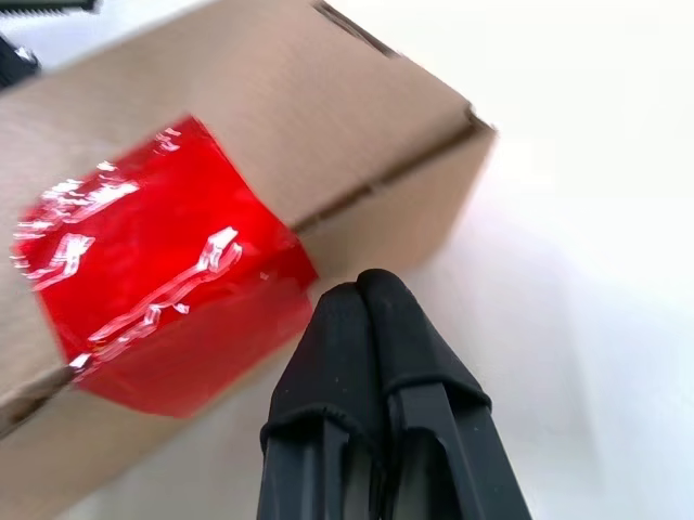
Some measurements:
Estimate how far from the lens the red tape located at column 164, row 294 is.
Around 7.6 centimetres.

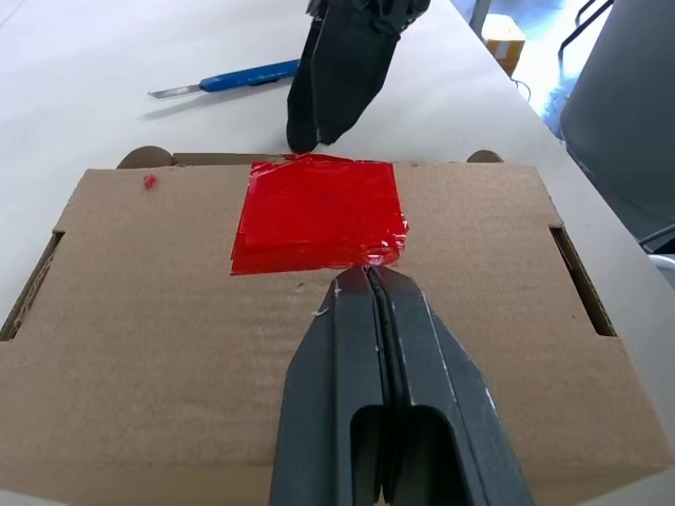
Estimate how far from the lens the red tape located at column 319, row 214 is.
Around 12.4 centimetres.

